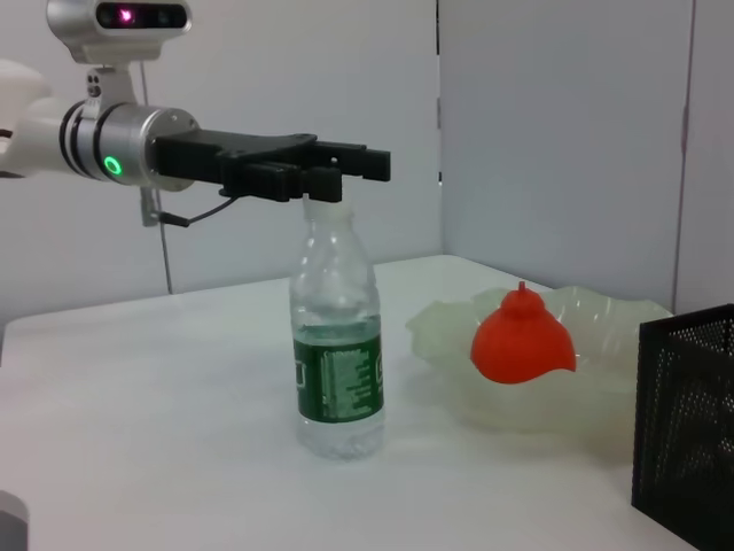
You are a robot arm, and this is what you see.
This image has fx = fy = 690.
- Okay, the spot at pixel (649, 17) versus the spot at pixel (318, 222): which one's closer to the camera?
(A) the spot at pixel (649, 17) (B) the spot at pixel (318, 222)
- B
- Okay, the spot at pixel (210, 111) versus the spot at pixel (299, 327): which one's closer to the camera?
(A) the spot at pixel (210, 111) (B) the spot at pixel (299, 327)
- B
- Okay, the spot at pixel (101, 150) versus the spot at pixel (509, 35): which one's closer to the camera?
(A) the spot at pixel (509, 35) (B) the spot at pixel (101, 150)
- B
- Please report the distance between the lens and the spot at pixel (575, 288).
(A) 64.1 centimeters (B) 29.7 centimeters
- A
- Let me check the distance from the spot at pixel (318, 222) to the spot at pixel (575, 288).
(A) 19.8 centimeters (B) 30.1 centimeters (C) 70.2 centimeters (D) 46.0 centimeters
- B
